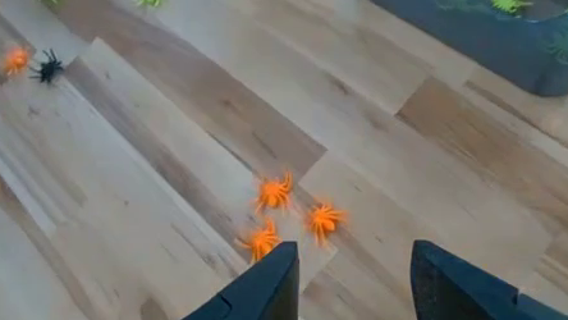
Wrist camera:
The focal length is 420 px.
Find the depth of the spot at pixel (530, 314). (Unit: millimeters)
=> 62 mm.
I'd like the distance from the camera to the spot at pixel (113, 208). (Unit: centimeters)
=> 30.3 cm.
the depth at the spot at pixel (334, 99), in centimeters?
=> 28.6 cm.
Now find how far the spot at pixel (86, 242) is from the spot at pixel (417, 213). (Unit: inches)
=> 8.9 in.
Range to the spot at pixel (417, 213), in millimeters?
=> 240 mm.
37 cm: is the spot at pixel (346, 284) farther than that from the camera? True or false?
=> False.
